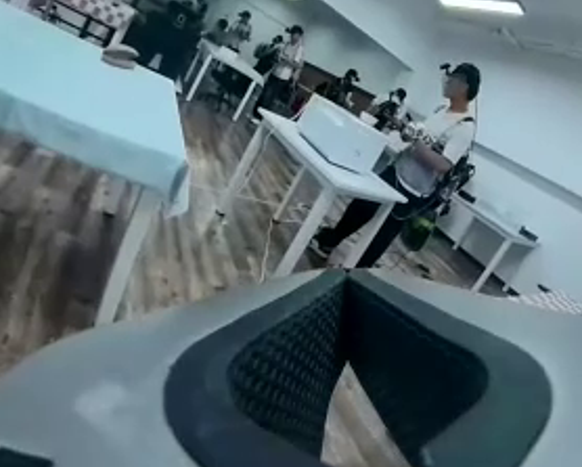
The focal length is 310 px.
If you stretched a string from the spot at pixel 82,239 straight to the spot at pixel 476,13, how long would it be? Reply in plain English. It comes to 5.15 m.
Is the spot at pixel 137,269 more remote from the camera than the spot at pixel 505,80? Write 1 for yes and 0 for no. 0
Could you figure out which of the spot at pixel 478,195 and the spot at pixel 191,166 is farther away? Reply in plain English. The spot at pixel 478,195 is more distant.
